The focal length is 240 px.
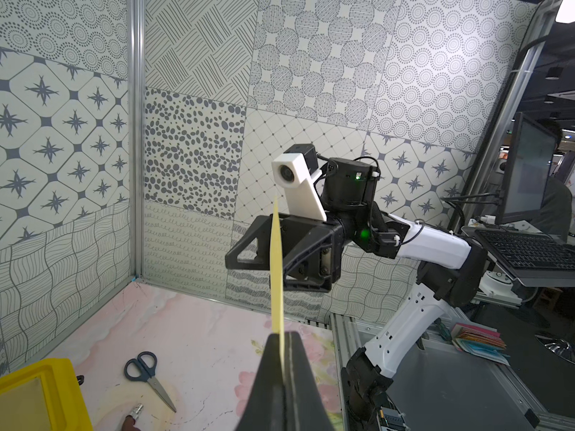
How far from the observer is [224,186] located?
0.789 m

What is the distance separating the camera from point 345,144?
0.712 m

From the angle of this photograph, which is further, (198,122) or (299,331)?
(299,331)

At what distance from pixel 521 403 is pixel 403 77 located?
908mm

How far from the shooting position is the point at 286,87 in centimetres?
67.8

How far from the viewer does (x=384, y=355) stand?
0.521 metres

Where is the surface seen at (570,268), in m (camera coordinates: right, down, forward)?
(0.764, 0.134, 0.674)

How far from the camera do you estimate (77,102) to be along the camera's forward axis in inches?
21.84

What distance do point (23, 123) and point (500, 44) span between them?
3.558 ft

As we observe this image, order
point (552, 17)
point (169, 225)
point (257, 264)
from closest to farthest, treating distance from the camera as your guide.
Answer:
1. point (257, 264)
2. point (552, 17)
3. point (169, 225)

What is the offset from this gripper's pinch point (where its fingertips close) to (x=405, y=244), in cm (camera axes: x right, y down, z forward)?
(19.4, -0.5, 30.3)

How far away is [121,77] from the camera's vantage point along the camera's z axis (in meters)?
0.668

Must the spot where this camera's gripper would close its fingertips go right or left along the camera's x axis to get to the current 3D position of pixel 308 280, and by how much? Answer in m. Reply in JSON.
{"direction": "right", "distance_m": 0.025}

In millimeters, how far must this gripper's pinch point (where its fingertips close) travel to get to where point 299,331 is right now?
763

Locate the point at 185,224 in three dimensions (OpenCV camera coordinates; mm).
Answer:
(-361, 29, 847)

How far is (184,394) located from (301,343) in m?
0.622

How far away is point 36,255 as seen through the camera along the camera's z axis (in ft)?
1.738

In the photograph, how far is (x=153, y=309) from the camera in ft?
2.459

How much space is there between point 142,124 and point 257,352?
73.8cm

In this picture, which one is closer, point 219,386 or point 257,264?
point 257,264

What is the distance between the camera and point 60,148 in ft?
1.765

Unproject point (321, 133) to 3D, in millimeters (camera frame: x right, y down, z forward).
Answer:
(98, -225, 707)

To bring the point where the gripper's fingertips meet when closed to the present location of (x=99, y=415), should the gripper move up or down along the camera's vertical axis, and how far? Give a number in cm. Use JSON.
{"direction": "down", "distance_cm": 32.7}

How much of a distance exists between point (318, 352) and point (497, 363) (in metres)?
0.612

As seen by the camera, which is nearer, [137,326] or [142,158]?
[137,326]

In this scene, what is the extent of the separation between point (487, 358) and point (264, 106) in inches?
41.21

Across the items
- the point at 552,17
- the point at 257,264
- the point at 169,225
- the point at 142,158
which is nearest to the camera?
the point at 257,264
